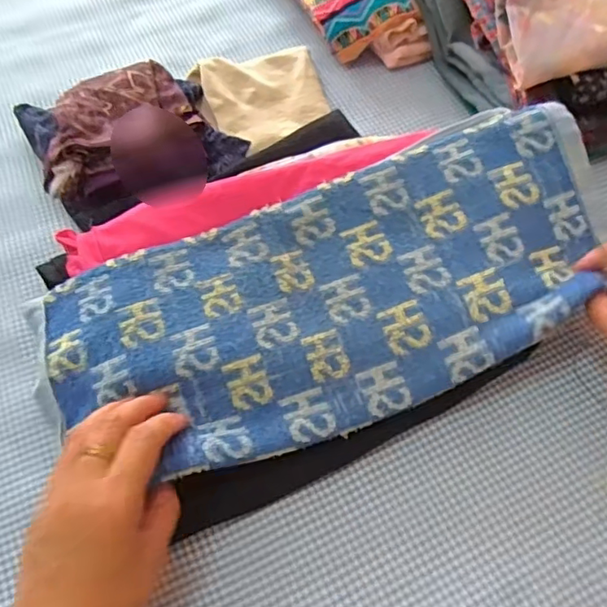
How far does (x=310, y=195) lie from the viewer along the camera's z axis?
417 mm

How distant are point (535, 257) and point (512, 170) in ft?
0.21

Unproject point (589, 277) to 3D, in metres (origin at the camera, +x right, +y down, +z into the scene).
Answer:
(0.190, -0.017, 0.375)

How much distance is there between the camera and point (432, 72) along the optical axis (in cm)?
58.2

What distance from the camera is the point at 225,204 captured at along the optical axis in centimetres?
43.2

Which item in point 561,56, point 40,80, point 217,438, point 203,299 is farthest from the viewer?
point 40,80

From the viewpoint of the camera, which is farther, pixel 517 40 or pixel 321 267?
pixel 517 40

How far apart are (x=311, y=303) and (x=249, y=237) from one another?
0.07 meters

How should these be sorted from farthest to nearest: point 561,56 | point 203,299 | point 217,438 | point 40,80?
point 40,80
point 561,56
point 203,299
point 217,438

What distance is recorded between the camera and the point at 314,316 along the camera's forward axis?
386 millimetres

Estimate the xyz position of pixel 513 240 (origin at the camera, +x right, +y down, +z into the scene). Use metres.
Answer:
(0.145, -0.044, 0.392)

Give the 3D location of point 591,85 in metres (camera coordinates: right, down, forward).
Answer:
(0.228, -0.172, 0.447)

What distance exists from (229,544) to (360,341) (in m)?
0.16

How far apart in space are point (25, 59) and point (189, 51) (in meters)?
0.17

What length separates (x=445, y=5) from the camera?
0.55m

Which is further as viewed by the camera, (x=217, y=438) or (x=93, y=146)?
(x=93, y=146)

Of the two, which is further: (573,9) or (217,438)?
(573,9)

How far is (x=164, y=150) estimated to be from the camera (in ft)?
1.65

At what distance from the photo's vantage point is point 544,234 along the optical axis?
15.77 inches

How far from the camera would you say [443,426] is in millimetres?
404

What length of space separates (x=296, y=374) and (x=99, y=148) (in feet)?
0.86

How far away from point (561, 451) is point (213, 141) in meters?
0.39

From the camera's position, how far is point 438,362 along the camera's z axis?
1.223 feet
